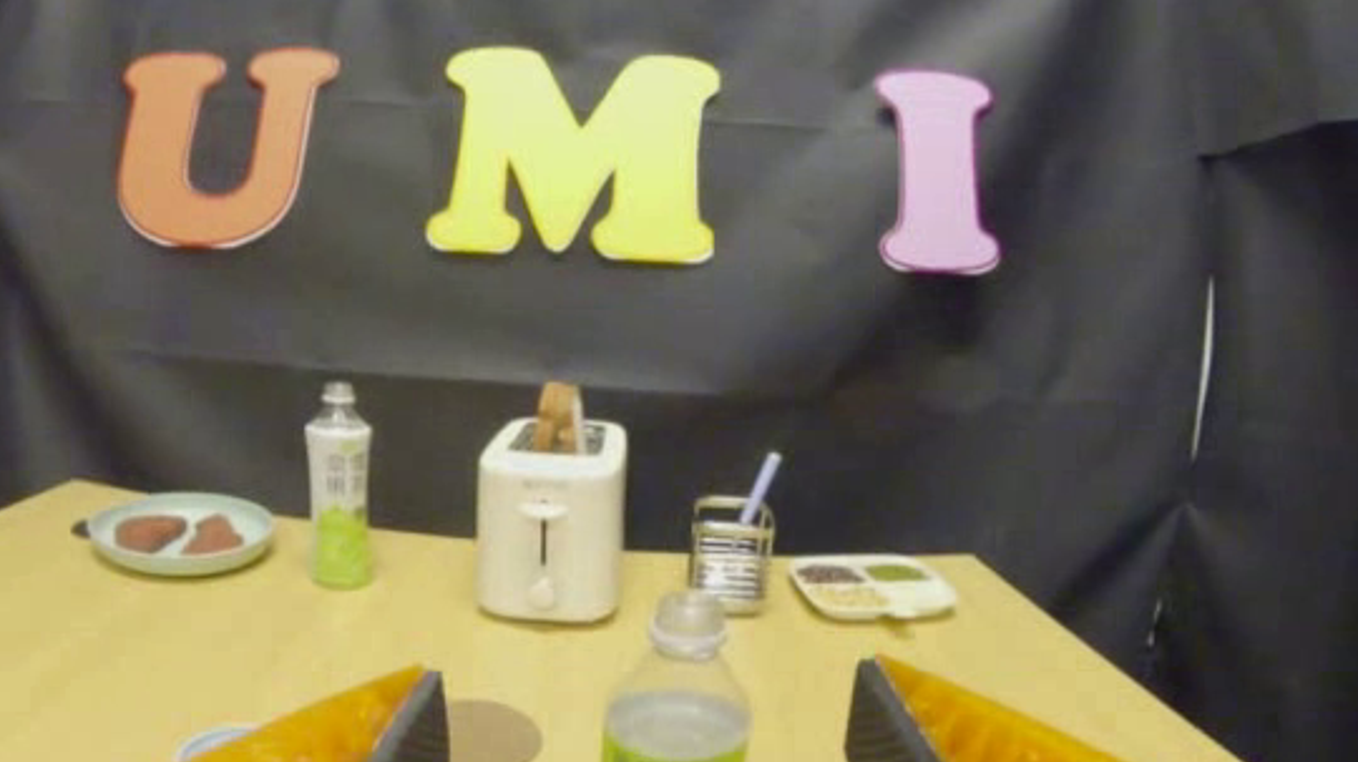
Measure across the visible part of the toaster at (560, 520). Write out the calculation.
True size ~ 12.0 cm
Opposite edges: (479, 518), (622, 523)
Apparent size = sqrt((622 - 479)**2 + (523 - 518)**2) = 143 px
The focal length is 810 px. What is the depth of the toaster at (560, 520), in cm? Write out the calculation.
Depth = focal length * true size / apparent size = 810 * 12.0 / 143 = 68.0 cm
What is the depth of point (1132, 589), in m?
0.962
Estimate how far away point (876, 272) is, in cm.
95.0
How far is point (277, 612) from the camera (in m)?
0.613
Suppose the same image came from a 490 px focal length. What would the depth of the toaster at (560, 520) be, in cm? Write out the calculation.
Depth = focal length * true size / apparent size = 490 * 12.0 / 143 = 41.1 cm
